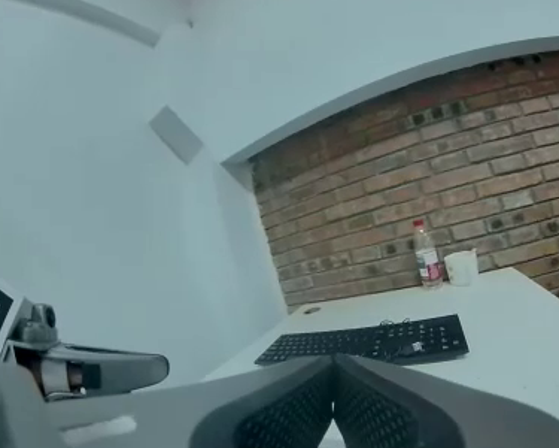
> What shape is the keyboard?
It is a long, flat rectangle.
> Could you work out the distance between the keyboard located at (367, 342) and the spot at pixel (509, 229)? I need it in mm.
591 millimetres.
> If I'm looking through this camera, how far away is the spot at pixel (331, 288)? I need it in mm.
837 millimetres.
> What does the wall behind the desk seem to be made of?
It seems to be made of bricks.
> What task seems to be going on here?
Handling items on a desk
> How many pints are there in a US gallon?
There are eight pints in a US gallon.
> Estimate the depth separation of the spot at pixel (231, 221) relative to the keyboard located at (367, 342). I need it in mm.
541 millimetres.
